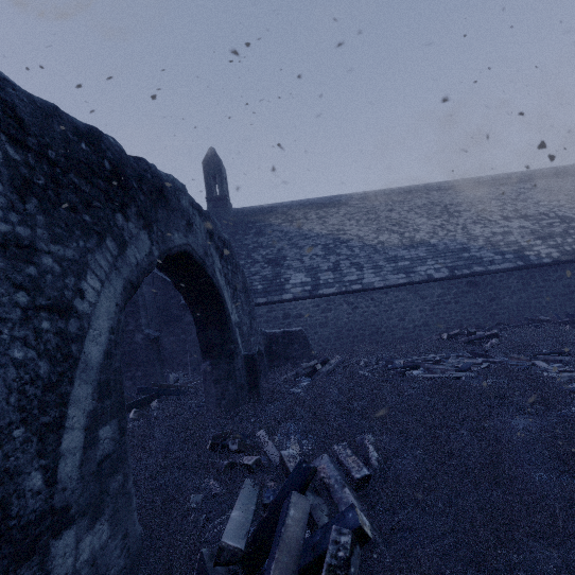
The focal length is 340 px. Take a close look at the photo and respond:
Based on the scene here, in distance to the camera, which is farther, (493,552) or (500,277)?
(500,277)

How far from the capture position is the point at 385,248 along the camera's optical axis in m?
16.8

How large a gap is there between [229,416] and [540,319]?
43.5 ft

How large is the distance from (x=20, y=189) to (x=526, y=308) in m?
17.7

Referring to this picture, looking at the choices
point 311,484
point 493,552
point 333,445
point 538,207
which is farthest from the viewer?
point 538,207

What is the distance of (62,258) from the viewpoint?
110 inches

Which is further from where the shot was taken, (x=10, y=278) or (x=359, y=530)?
(x=359, y=530)

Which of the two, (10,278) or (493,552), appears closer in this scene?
(10,278)

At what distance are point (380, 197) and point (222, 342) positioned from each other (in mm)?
16741

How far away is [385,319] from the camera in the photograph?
14878 millimetres

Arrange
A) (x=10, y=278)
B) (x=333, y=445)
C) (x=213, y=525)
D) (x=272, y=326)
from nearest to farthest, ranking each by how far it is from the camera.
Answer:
1. (x=10, y=278)
2. (x=213, y=525)
3. (x=333, y=445)
4. (x=272, y=326)

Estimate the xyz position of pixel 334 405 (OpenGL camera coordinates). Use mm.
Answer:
(1008, -2525, -7215)

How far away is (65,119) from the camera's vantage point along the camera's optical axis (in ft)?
10.0

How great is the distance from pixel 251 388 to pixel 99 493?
5.57 m

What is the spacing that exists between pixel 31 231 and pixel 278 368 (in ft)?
32.1

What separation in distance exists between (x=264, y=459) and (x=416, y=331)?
1150cm

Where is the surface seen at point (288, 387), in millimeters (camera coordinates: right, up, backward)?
(17, -2925, -9871)

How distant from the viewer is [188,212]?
19.2 ft

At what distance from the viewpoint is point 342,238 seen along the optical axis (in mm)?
17875

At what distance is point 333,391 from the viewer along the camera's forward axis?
26.2ft

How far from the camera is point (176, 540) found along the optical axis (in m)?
3.63

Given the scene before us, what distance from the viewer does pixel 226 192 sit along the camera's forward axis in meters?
21.3

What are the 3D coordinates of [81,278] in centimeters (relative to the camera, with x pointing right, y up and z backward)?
(-181, 8, -299)
